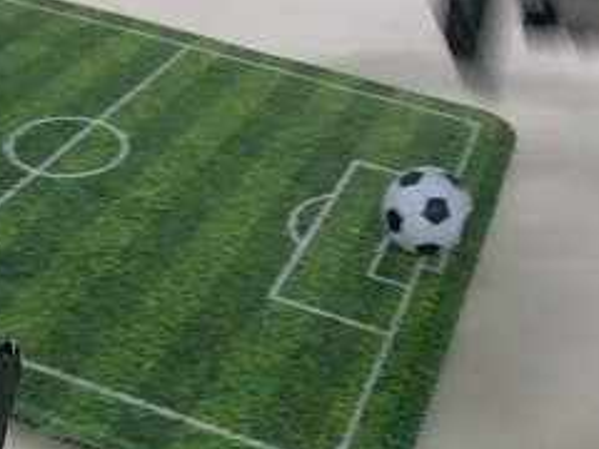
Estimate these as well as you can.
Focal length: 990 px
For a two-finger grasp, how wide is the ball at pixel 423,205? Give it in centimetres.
It measures about 2.1 centimetres.
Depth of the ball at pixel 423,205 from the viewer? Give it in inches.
9.6 inches from the camera.
